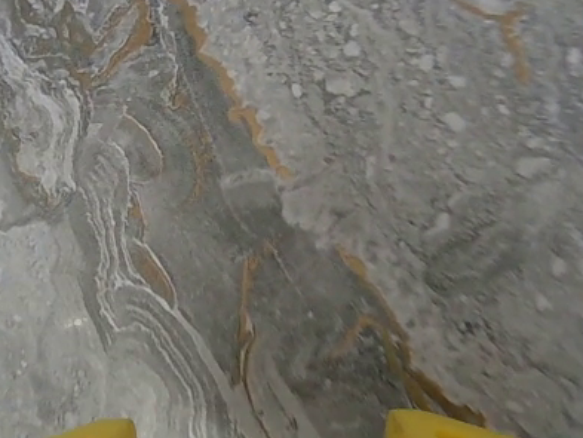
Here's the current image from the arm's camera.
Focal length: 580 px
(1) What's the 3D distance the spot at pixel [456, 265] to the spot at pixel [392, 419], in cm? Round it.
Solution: Approximately 3 centimeters.
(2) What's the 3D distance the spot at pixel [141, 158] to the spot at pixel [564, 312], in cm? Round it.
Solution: Approximately 9 centimeters.
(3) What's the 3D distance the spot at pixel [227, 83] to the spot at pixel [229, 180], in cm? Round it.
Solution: Approximately 2 centimeters.
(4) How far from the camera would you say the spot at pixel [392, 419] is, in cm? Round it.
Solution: 9 centimeters or so.
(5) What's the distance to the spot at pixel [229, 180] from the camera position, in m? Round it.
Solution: 0.12 meters.
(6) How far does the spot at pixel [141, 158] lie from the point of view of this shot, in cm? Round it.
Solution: Approximately 13 centimeters.
